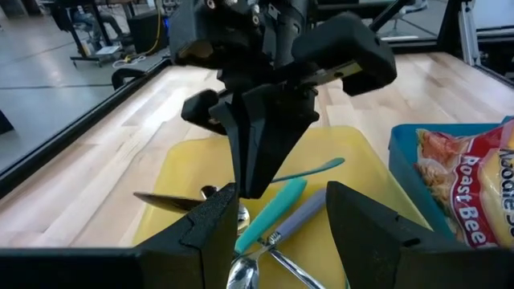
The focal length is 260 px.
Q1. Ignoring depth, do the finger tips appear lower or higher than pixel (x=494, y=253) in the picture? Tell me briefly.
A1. The finger tips are higher in the picture.

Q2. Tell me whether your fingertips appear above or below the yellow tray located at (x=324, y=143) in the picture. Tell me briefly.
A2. The fingertips appear below the yellow tray located at (x=324, y=143) in the picture.

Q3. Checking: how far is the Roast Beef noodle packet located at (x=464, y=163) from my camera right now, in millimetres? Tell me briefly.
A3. I'd estimate 180 mm.

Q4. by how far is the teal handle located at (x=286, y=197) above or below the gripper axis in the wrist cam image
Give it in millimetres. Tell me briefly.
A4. Jog 75 mm down.

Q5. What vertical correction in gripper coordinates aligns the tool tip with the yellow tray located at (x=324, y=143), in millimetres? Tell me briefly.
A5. Move the gripper 32 mm down.

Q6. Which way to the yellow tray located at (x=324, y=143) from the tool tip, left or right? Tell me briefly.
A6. Right, judging by the image.

